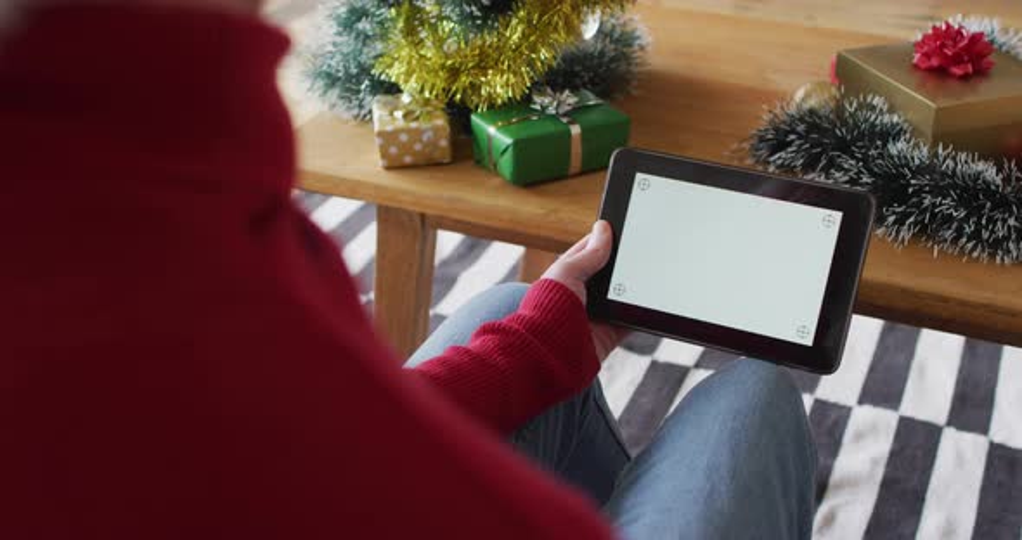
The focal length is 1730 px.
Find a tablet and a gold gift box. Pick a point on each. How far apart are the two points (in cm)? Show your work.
Tablet: pixel (733, 257), depth: about 142.0 cm
Gold gift box: pixel (409, 132), depth: about 155.5 cm
Difference across the image: about 29.7 cm
Depth difference = 155.5 - 142.0 = 13.5 cm
Total distance = sqrt(difference across the image^2 + depth difference^2) = sqrt(29.7^2 + 13.5^2) = 32.6 cm
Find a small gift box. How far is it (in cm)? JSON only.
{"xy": [548, 137], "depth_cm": 153.1}
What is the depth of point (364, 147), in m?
1.624
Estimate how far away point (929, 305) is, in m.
1.411
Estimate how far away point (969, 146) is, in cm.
152.5
